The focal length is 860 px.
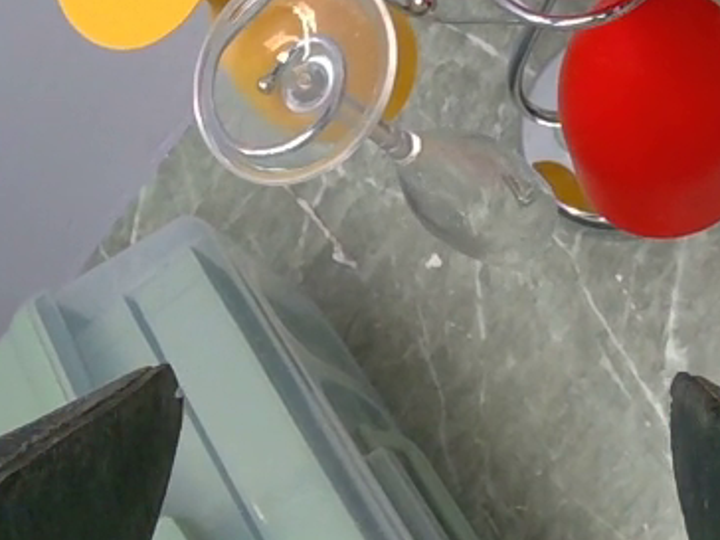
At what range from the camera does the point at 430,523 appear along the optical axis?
1.595 ft

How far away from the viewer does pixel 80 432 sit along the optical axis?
11.6 cm

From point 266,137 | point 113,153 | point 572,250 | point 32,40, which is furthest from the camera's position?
point 113,153

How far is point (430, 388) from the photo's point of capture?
23.63 inches

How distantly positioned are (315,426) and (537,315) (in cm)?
18.9

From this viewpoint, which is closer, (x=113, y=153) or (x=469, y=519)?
(x=469, y=519)

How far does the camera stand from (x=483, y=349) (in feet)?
1.916

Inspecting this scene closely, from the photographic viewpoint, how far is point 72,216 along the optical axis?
2.541 feet

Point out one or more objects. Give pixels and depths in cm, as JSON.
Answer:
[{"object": "pale plastic box", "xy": [270, 499], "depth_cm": 44.1}]

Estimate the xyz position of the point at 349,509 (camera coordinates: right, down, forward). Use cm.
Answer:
(-0.4, 12.0, 42.8)

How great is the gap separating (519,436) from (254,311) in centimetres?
19.9

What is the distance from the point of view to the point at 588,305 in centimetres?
55.1

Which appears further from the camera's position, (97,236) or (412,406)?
(97,236)

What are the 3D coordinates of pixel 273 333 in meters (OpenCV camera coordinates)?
(-0.046, 0.035, 0.482)

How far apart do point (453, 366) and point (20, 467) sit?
1.658 ft

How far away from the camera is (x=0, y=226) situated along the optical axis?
0.741 meters

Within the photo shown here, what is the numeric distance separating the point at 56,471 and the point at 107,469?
16mm

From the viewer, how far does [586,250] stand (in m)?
0.558
